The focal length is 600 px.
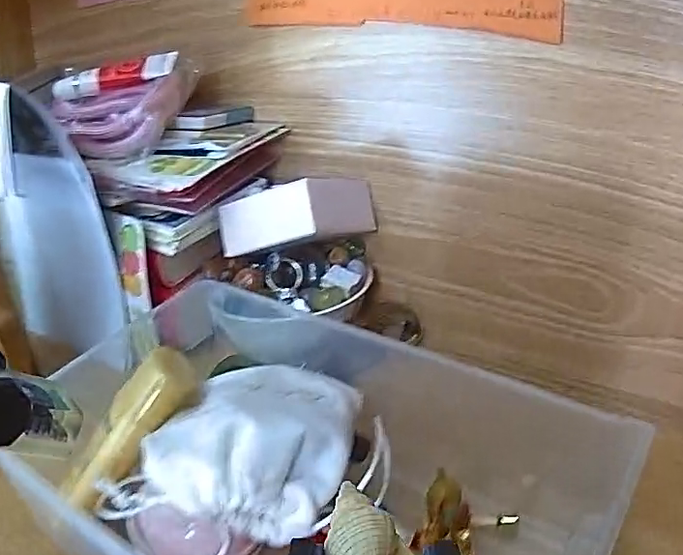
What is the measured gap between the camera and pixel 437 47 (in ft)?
1.10

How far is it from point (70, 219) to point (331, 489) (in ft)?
0.84

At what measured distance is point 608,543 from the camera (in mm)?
167

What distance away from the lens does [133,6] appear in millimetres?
427

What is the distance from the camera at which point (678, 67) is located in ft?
0.88

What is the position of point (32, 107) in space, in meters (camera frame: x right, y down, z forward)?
(-0.175, -0.106, 0.303)

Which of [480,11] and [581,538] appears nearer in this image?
[581,538]

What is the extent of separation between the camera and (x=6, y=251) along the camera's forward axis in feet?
1.43

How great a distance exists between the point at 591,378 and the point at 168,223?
0.940 ft

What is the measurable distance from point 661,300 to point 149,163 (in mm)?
320

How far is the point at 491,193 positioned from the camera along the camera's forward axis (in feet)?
1.17

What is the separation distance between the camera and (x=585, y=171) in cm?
32.0

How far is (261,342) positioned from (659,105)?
26.1cm

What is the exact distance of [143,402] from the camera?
24.3cm

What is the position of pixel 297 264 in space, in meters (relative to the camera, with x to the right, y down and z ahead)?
(-0.027, -0.008, 0.369)

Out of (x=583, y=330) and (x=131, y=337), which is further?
(x=583, y=330)

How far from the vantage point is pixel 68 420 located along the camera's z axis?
157 millimetres

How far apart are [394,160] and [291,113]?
8.1 centimetres

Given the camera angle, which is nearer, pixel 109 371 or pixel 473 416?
pixel 473 416

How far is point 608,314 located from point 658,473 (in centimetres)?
10.2

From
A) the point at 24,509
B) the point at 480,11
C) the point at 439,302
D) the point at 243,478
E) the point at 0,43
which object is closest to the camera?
the point at 243,478

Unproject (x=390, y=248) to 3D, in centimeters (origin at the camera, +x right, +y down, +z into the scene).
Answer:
(3.3, -2.0, 40.7)

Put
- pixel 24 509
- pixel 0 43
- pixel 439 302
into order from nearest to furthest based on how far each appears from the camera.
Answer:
pixel 24 509 → pixel 439 302 → pixel 0 43
